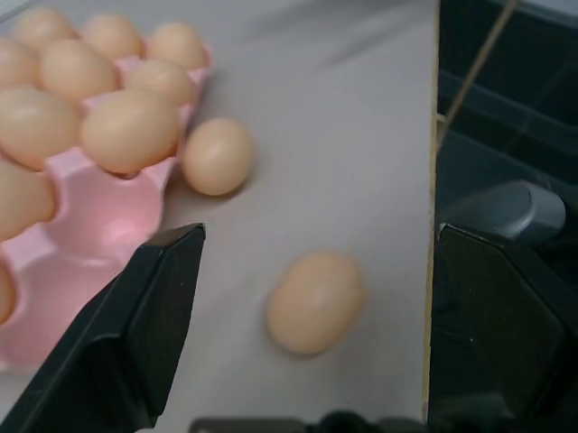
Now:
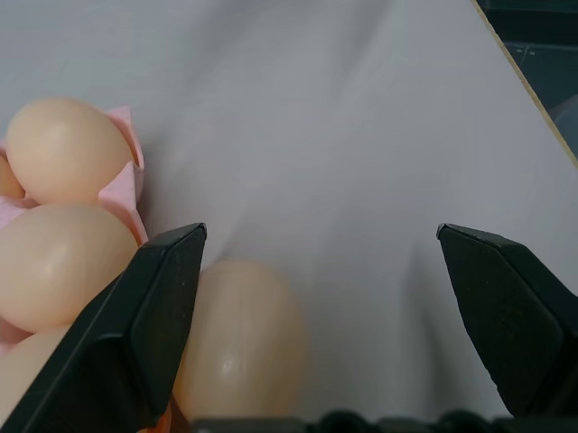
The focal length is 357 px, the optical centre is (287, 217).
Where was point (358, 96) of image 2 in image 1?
[332, 97]
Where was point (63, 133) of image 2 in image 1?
[177, 42]
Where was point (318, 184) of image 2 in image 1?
[286, 125]
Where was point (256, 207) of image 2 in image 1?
[250, 123]
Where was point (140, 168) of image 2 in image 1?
[202, 77]
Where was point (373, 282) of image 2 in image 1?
[288, 170]
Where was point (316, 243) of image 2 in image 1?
[271, 146]
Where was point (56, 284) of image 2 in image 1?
[155, 88]
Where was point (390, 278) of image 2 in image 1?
[298, 171]
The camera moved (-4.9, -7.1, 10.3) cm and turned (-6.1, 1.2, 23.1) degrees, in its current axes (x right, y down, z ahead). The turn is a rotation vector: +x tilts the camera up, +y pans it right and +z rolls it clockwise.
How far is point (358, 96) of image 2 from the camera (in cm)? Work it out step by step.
Match in image 1: (332, 97)
Lens distortion: small
Corrected for the turn = (332, 97) rotated by (6.1, -1.2, -23.1) degrees = (266, 47)
Disparity in x = 266 - 358 = -92 px
Pixels from centre = 266 - 287 = -21 px
Depth = (focal length · move right - pixels from centre · move ahead) / disparity = (357 · (-4.9) - (-21) · 10.3) / (-92) = (-1749.3 - (-216.3)) / (-92) = -1533 / (-92) = 16.7 cm
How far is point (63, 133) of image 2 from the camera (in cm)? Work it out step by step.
Match in image 1: (177, 42)
Lens distortion: small
Corrected for the turn = (177, 42) rotated by (6.1, -1.2, -23.1) degrees = (91, 55)
Disparity in y = 55 - 133 = -78 px
Pixels from centre = 55 - 217 = -162 px
Depth = (focal length · move down - pixels from centre · move ahead) / disparity = (357 · (-7.1) - (-162) · 10.3) / (-78) = (-2534.7 - (-1668.6)) / (-78) = -866.1 / (-78) = 11.1 cm
